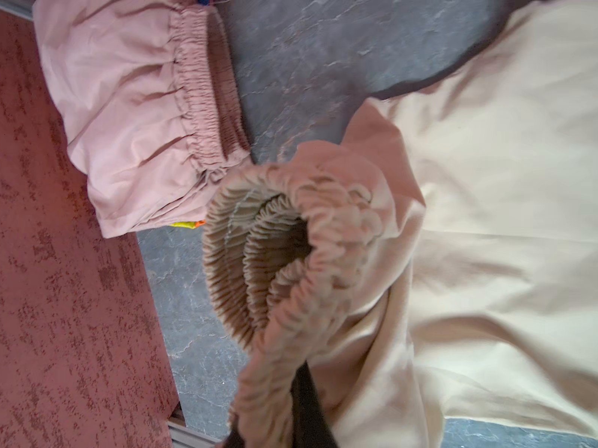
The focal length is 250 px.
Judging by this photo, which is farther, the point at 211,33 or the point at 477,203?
the point at 211,33

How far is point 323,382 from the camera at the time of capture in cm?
12.0

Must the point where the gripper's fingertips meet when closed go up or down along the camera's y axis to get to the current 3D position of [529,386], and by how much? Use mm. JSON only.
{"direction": "down", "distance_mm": 82}

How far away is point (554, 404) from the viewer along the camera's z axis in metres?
0.234

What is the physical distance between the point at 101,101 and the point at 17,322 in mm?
304

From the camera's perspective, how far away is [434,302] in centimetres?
25.1

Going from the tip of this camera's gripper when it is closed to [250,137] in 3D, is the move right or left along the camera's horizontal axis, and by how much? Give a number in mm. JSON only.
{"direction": "left", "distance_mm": 53}

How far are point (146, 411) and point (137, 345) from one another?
121 millimetres

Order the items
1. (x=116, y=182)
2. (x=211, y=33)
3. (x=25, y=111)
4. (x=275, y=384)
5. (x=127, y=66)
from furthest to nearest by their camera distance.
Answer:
(x=25, y=111) > (x=116, y=182) > (x=211, y=33) > (x=127, y=66) > (x=275, y=384)

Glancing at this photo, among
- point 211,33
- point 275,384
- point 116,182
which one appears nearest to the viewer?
point 275,384

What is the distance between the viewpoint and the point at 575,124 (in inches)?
7.82

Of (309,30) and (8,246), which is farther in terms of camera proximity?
(8,246)

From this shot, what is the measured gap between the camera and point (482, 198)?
0.231 m

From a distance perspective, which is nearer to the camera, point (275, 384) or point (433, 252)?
point (275, 384)

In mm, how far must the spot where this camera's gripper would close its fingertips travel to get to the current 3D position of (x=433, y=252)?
206

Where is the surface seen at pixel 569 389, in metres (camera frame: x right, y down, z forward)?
(0.223, 0.129, 0.229)

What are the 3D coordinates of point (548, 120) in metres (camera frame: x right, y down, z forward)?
(0.184, -0.072, 0.202)

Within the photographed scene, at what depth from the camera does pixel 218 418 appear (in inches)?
17.26

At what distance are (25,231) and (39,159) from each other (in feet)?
0.347

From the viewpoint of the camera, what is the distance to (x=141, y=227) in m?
0.310

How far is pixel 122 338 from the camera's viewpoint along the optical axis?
43.8 centimetres

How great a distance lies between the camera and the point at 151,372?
48.3cm

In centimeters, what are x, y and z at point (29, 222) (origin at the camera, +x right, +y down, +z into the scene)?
(-39.3, -0.2, 33.4)

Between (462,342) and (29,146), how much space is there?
59.9 cm

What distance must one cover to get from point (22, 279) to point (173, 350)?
24.7 cm

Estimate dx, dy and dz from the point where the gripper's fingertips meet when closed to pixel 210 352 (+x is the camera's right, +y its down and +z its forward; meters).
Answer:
(-0.142, 0.152, 0.320)

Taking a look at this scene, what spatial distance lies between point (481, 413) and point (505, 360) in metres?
0.065
